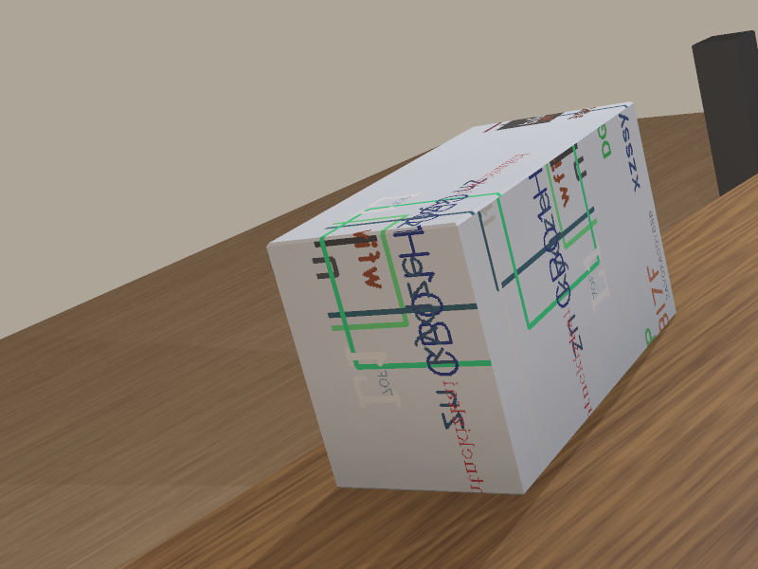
**Quick one: depth of the box seen at [478, 302]? A rough figure will do.**
0.3 m

**Which is closest to the camera between the point at [286, 353] and the point at [189, 261]?**
The point at [286, 353]

**The point at [220, 344]: more than 3 m from the lens or not?**
Yep

**Taking the point at [299, 339] as the closer one, how much farther is the point at [179, 319]? A rough figure will do.**
4.1 m

